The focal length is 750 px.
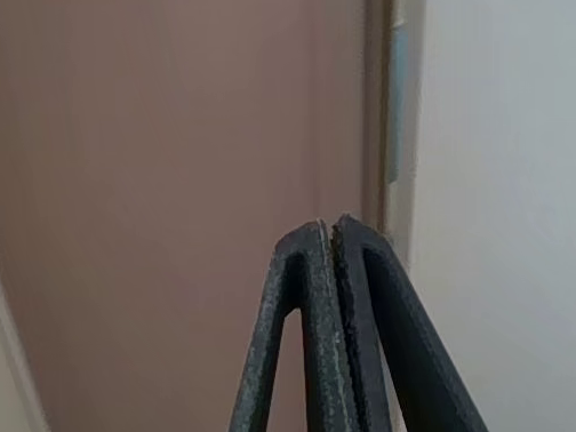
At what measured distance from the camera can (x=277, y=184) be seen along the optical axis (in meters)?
0.611

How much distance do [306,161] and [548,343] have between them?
0.783 feet

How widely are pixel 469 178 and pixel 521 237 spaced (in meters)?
0.064

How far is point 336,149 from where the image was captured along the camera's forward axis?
0.575 m

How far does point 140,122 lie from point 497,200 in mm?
274

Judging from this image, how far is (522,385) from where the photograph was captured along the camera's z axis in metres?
0.603

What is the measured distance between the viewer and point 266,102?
580 mm

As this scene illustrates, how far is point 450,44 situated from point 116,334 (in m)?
0.392

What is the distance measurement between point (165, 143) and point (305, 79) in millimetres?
121

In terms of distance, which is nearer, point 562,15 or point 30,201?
point 562,15

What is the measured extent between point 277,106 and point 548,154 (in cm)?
20.3

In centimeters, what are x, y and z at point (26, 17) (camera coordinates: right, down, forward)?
(-18.8, -14.1, 53.6)

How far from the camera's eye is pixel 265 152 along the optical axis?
1.962 feet

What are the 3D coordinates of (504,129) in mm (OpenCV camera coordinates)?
(139, -54, 490)

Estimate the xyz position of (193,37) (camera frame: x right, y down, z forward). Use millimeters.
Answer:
(-70, -129, 554)

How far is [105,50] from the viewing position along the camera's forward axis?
21.75 inches

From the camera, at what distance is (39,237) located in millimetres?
618

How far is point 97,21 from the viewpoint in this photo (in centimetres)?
54.3

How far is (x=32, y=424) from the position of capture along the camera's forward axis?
57.1 centimetres
